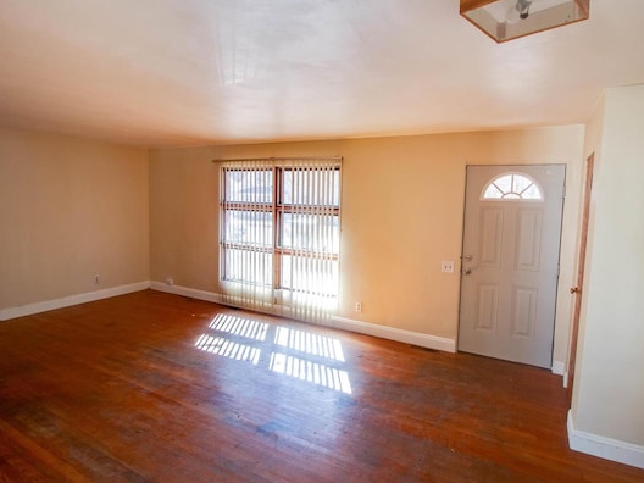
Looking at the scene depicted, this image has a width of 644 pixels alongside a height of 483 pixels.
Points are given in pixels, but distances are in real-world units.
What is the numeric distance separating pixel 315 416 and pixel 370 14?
108 inches

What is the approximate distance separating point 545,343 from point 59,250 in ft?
20.9

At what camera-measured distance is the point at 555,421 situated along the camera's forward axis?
114 inches

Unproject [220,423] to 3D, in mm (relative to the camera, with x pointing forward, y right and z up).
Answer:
(2882, -758, -1371)

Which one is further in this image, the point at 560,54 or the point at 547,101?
the point at 547,101

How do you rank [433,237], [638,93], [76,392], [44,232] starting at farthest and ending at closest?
[44,232] → [433,237] → [76,392] → [638,93]

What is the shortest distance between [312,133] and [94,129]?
8.77ft

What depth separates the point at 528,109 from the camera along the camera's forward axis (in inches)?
114

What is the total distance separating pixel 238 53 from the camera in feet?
6.55

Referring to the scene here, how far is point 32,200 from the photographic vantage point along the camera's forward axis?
5239 mm

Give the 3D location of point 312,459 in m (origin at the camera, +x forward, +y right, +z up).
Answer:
(2.49, -0.05, -1.43)

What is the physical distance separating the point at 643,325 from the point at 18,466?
4.03m

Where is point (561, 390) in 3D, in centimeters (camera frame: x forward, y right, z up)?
(335, 221, -138)

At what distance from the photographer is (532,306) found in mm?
3781

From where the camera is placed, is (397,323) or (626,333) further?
(397,323)

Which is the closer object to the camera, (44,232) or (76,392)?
(76,392)

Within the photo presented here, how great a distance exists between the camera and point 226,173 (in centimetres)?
580

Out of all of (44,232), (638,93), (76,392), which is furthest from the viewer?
(44,232)

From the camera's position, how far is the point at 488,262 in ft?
13.1

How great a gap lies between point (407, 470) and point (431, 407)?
804mm

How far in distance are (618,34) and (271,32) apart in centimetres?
155

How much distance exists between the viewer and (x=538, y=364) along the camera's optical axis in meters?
3.80

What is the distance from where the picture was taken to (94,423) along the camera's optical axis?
9.47 feet
